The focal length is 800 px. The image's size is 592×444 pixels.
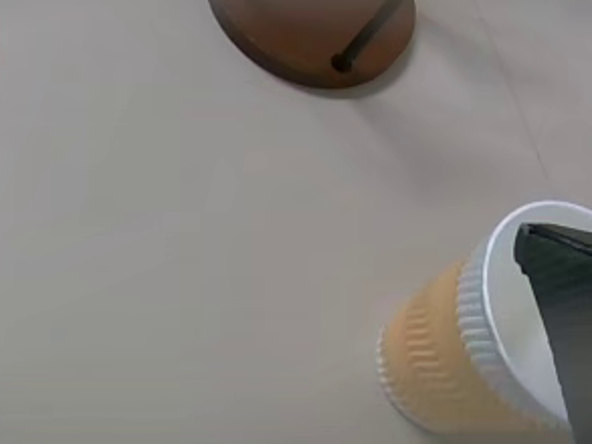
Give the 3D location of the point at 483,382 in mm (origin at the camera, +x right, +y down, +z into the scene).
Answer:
(58, 51, 268)

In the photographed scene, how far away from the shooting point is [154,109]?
1.076ft

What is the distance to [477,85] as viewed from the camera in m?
0.411

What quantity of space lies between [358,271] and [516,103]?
13.8 centimetres

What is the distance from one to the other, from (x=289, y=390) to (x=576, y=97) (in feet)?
0.767

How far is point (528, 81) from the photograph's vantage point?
426 mm

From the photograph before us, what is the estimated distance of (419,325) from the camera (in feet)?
0.983

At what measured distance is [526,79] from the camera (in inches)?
16.79

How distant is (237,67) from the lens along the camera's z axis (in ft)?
1.161

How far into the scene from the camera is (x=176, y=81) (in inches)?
13.29

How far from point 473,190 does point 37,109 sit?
0.662 feet

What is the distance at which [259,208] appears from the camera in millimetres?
333

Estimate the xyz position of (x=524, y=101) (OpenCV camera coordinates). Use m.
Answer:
(0.113, -0.061, 0.420)

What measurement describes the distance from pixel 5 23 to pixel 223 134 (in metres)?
0.102

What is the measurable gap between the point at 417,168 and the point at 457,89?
0.055 m

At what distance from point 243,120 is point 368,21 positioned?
0.088 m

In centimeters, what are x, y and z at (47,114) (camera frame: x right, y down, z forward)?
(-9.9, -4.3, 30.7)

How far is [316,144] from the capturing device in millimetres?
357
